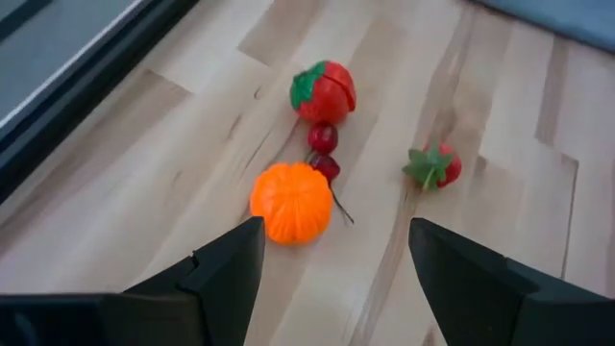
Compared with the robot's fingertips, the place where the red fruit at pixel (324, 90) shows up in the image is higher.
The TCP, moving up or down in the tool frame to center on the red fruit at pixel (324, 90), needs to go 0.038 m up.
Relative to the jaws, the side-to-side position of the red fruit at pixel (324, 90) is 0.001 m left.
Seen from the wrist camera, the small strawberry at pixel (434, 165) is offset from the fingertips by 0.076 m right.
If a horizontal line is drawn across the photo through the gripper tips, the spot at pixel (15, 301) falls below it.
